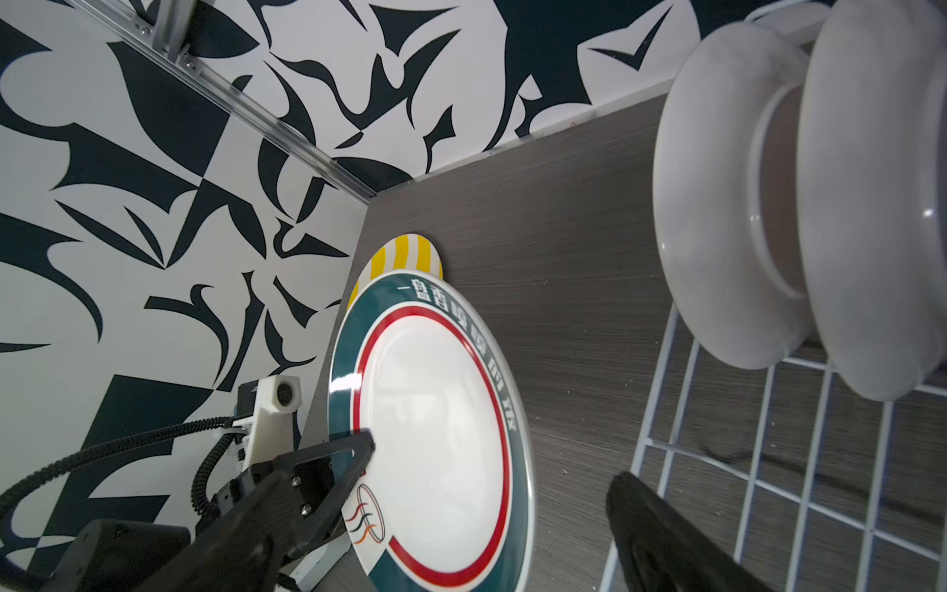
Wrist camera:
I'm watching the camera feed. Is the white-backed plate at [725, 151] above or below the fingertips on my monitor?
In the photo, the white-backed plate at [725, 151] is above the fingertips.
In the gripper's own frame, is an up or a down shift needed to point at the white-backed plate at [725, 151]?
Move the gripper up.
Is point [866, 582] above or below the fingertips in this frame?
Point [866, 582] appears below the fingertips in the frame.
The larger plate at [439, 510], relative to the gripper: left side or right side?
Hmm, left.
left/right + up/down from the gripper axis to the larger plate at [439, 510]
It's 0.7 in left and 4.8 in down in the gripper's frame.
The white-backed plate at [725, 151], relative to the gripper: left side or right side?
Hmm, right.
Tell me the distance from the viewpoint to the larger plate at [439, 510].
It's roughly 8.4 in from the lens.
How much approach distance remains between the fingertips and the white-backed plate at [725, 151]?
Approx. 4.8 in.
